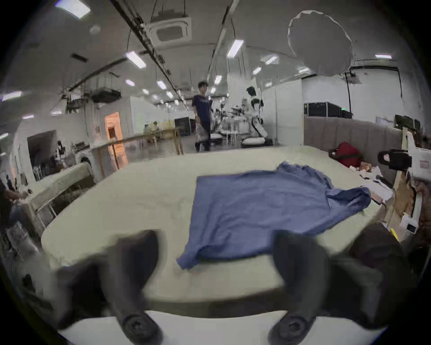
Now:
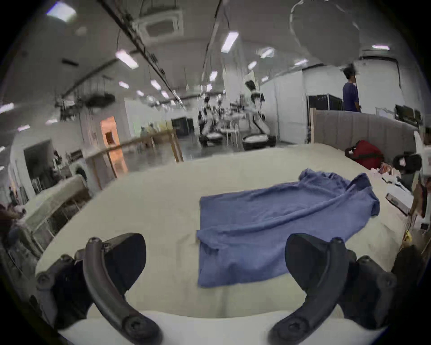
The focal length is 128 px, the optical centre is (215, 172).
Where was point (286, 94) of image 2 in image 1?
[285, 100]
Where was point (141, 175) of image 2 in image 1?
[148, 164]
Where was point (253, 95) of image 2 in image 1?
[252, 101]
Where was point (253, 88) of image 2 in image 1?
[254, 94]
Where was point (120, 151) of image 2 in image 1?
[122, 145]
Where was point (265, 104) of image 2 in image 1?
[264, 109]
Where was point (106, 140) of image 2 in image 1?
[109, 134]
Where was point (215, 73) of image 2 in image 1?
[219, 76]
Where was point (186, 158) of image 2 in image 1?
[187, 153]
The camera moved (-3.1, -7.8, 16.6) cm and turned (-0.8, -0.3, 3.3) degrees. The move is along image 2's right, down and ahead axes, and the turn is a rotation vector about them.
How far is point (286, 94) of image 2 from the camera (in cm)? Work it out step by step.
In image 1: (285, 100)
Lens distortion: too large to triangulate
Depth: about 239.8 cm
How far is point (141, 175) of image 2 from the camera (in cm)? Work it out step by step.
In image 1: (148, 164)
Lens distortion: too large to triangulate
Depth: about 89.8 cm
